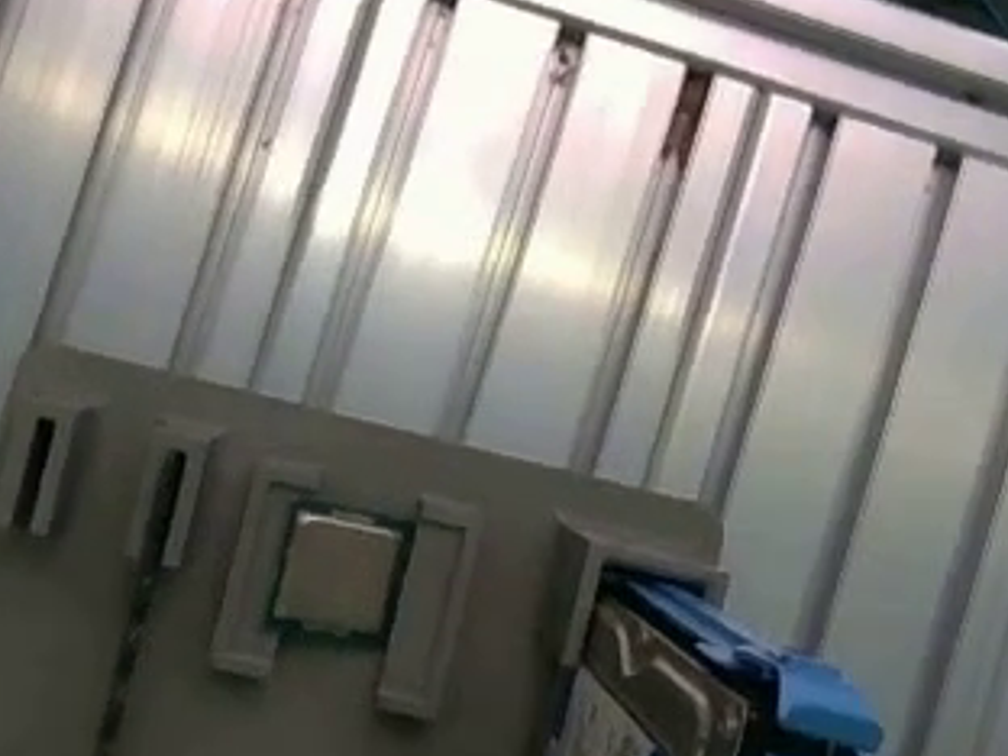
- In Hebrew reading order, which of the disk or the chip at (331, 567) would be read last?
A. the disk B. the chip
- B
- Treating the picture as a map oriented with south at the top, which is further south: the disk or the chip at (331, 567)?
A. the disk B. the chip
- B
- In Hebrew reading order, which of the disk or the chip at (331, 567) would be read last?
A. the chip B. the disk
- A
